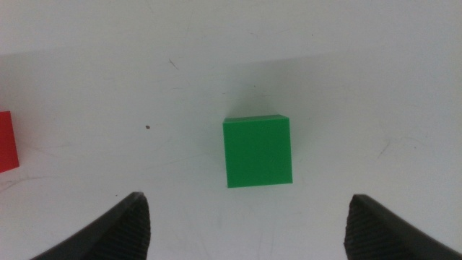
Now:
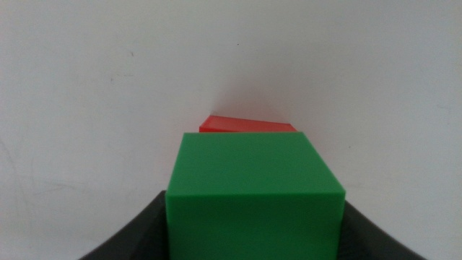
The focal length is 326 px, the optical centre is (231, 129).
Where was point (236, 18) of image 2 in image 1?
out of view
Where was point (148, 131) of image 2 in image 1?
out of view
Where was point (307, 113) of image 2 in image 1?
[24, 101]
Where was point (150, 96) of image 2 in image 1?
out of view
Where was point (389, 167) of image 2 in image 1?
[90, 127]
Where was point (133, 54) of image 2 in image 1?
out of view
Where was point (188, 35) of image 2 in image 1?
out of view
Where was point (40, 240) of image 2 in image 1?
out of view
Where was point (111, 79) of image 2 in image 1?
out of view
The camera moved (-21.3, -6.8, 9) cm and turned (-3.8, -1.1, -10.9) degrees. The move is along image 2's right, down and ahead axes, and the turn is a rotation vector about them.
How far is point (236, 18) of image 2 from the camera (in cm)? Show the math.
Same point in image 1: out of view, so can't triangulate
Depth by eye ≈ 19.1 cm
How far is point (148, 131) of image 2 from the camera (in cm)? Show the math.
Same point in image 1: out of view, so can't triangulate
Depth by eye ≈ 20.4 cm
